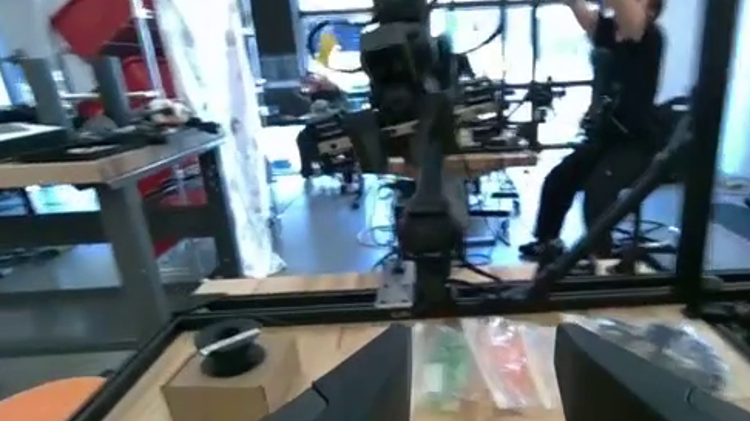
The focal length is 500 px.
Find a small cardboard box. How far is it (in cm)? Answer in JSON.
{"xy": [212, 403], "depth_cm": 50.6}
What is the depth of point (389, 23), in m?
0.488
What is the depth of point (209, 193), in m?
1.859
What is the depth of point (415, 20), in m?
0.490
